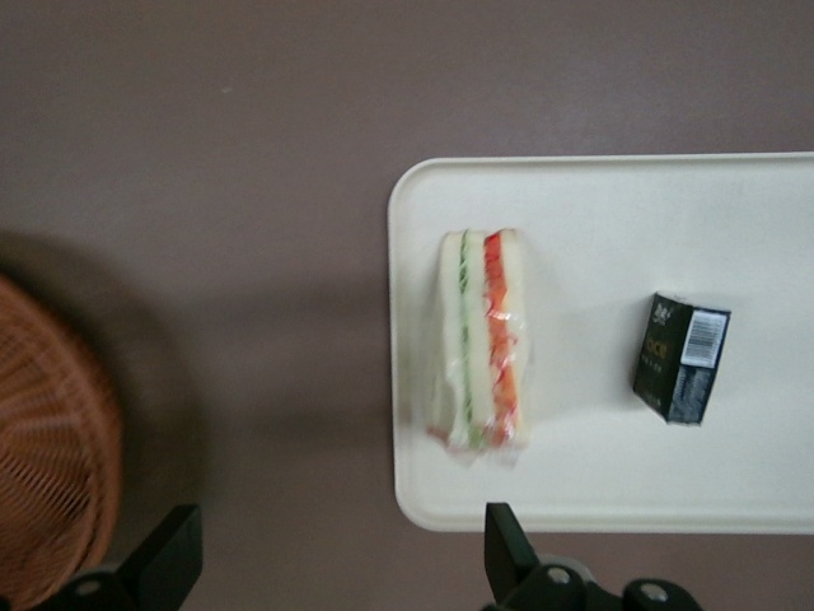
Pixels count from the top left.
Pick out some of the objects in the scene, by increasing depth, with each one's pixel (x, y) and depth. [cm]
1. wrapped sandwich: [476, 401]; 28.2 cm
2. small black box: [683, 341]; 29.3 cm
3. white tray: [603, 234]; 33.3 cm
4. brown wicker basket: [60, 415]; 36.0 cm

